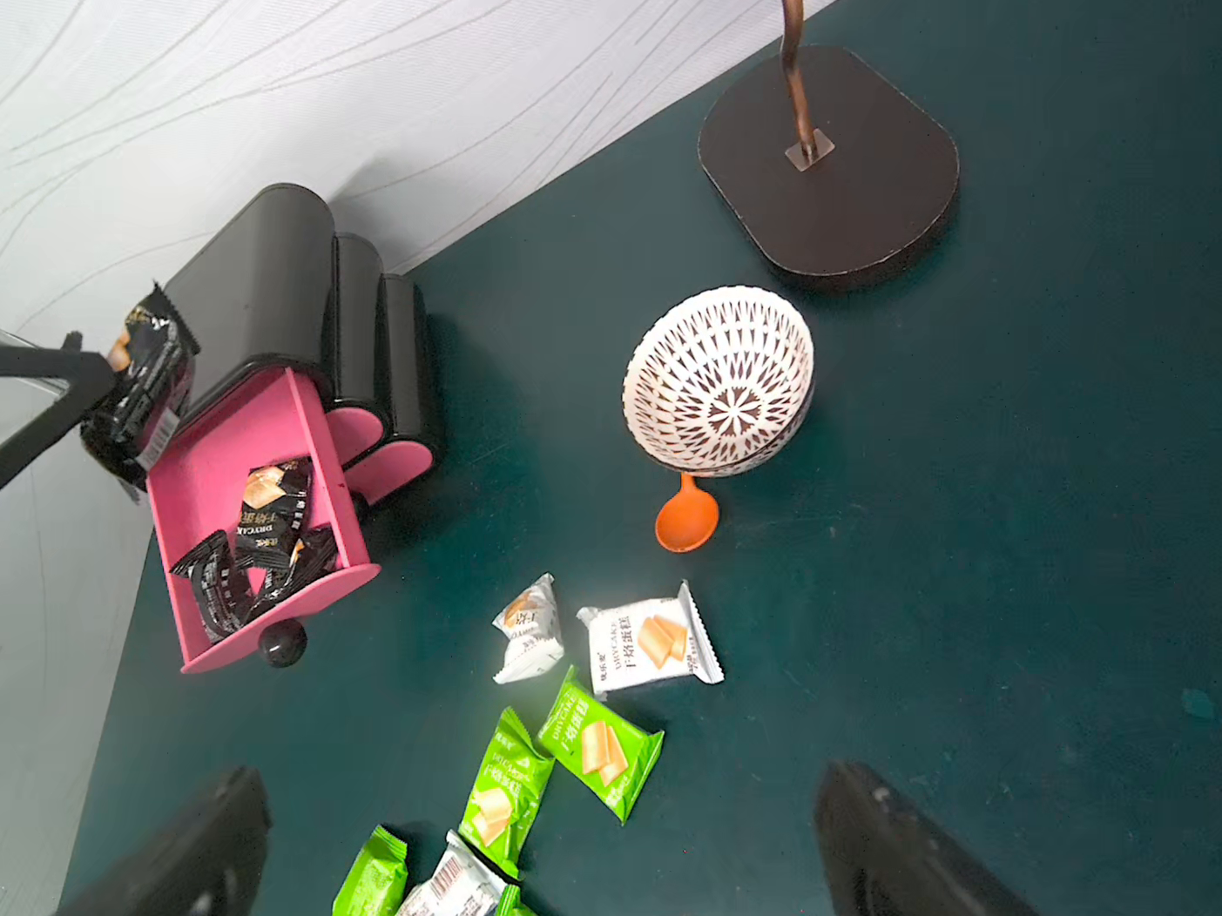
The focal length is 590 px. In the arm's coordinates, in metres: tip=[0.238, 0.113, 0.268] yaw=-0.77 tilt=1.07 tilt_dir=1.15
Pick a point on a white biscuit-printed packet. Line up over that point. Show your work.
White biscuit-printed packet: at (648, 640)
Spot straight below the gripper: (813, 819)
Gap right in the picture ≈ -0.071 m
Gap up in the picture ≈ 0.089 m
Picture right, in the arm's axes = (cos(yaw), sin(yaw)) = (cos(-0.77), sin(-0.77)) = (0.718, -0.696)
Picture up, in the arm's axes = (-sin(yaw), cos(yaw)) = (0.696, 0.718)
Move = gap right × picture right + gap up × picture up = -0.071 × (0.718, -0.696) + 0.089 × (0.696, 0.718) = (0.011, 0.113) m
Target = tip + move = (0.238, 0.113) + (0.011, 0.113) = (0.249, 0.226) m
Length of the move = √(0.011² + 0.113²) = 0.114 m
Lined up already (within 0.02 m)? 0.114 ≥ 0.02, so no
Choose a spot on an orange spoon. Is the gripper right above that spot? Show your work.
Orange spoon: at (689, 516)
Spot straight below the gripper: (813, 819)
Gap right in the picture ≈ -0.038 m
Gap up in the picture ≈ 0.160 m
Picture right, in the arm's axes = (cos(yaw), sin(yaw)) = (cos(-0.77), sin(-0.77)) = (0.718, -0.696)
Picture up, in the arm's axes = (-sin(yaw), cos(yaw)) = (0.696, 0.718)
Move = gap right × picture right + gap up × picture up = -0.038 × (0.718, -0.696) + 0.160 × (0.696, 0.718) = (0.084, 0.141) m
Target = tip + move = (0.238, 0.113) + (0.084, 0.141) = (0.322, 0.254) m
Length of the move = √(0.084² + 0.141²) = 0.164 m
Lined up (within 0.02 m)? 0.164 ≥ 0.02, so no
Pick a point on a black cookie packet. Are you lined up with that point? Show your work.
Black cookie packet: at (131, 422)
Spot straight below the gripper: (813, 819)
Gap right in the picture ≈ -0.190 m
Gap up in the picture ≈ 0.132 m
Picture right, in the arm's axes = (cos(yaw), sin(yaw)) = (cos(-0.77), sin(-0.77)) = (0.718, -0.696)
Picture up, in the arm's axes = (-sin(yaw), cos(yaw)) = (0.696, 0.718)
Move = gap right × picture right + gap up × picture up = -0.190 × (0.718, -0.696) + 0.132 × (0.696, 0.718) = (-0.045, 0.227) m
Target = tip + move = (0.238, 0.113) + (-0.045, 0.227) = (0.193, 0.340) m
Length of the move = √((-0.045)² + 0.227²) = 0.231 m
Lined up (within 0.02 m)? 0.231 ≥ 0.02, so no
